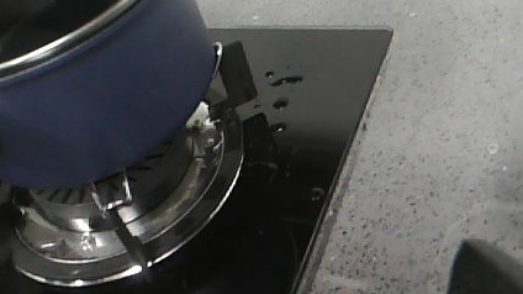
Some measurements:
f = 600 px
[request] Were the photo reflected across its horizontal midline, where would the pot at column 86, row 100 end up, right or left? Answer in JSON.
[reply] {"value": "left"}
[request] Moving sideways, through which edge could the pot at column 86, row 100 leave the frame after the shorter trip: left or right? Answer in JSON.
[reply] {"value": "left"}
